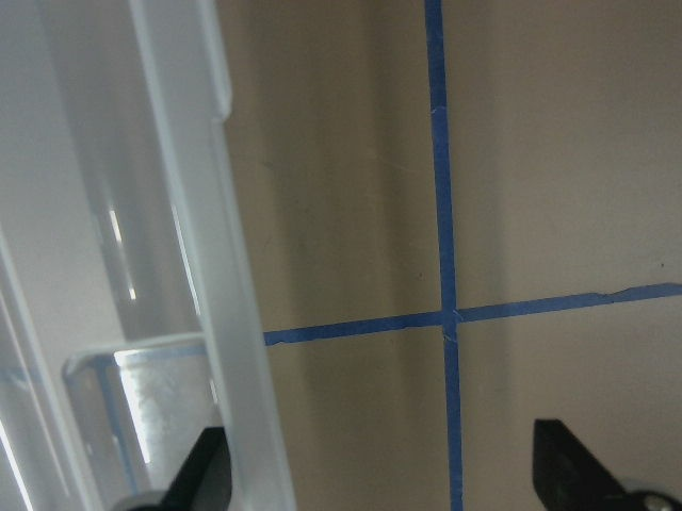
Operator: what is distance of the point at x=32, y=154 to the camera
1: 52.7 cm
2: 28.7 cm
Robot: 2: 28.7 cm
Operator: Camera-to-point at x=80, y=174 range?
1: 18.3 cm
2: 11.5 cm
3: 29.2 cm
Robot: 3: 29.2 cm
Operator: Need depth of the point at x=508, y=35 from the camera.
1: 29.0 cm
2: 44.6 cm
3: 18.9 cm
4: 12.3 cm
Robot: 1: 29.0 cm
Operator: i need the depth for the point at x=574, y=454
1: 22.9 cm
2: 12.2 cm
Robot: 2: 12.2 cm
